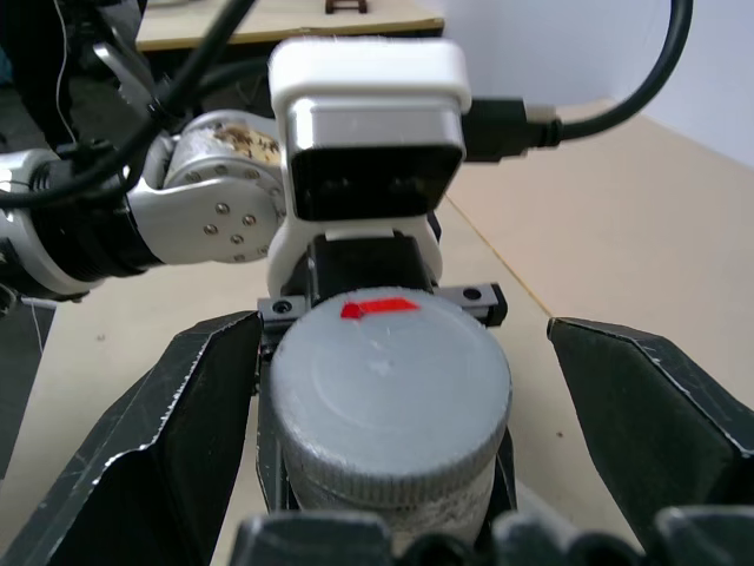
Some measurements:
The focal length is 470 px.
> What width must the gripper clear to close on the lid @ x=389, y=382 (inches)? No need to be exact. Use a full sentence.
The lid @ x=389, y=382 is approximately 2 inches in width.
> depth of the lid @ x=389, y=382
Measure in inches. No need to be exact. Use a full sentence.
The lid @ x=389, y=382 appears at a camera distance of 3 inches.
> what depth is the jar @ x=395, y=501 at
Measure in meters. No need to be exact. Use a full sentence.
The camera is separated from the jar @ x=395, y=501 by 0.08 meters.
